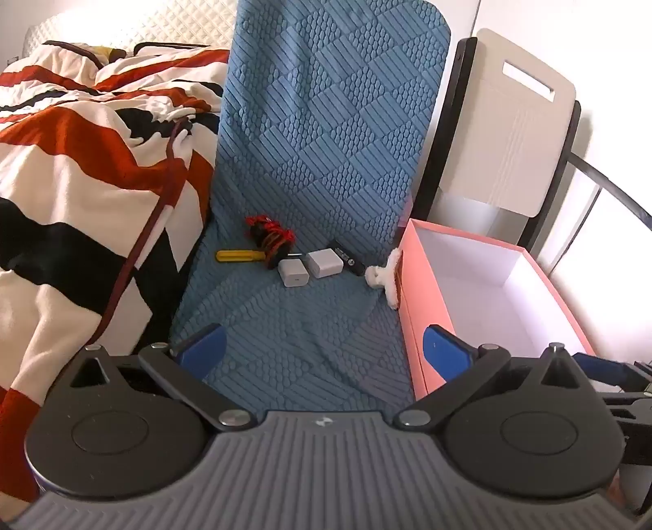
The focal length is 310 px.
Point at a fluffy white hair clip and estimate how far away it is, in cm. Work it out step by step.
Position in the image: (379, 277)
Opposite edges: (365, 277), (395, 279)
Size in the image = √((395 − 365)² + (279 − 277)²) = 30 px
Actual size ≈ 5.6 cm
Distance from the camera = focal length × actual size / size in the image = 310 × 5.6 / 30 = 57.9 cm
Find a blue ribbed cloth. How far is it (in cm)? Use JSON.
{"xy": [331, 89], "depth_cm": 48.4}
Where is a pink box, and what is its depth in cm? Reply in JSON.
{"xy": [481, 288], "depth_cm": 63.4}
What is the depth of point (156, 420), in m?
0.054
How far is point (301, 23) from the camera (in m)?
0.427
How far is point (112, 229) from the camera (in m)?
0.304
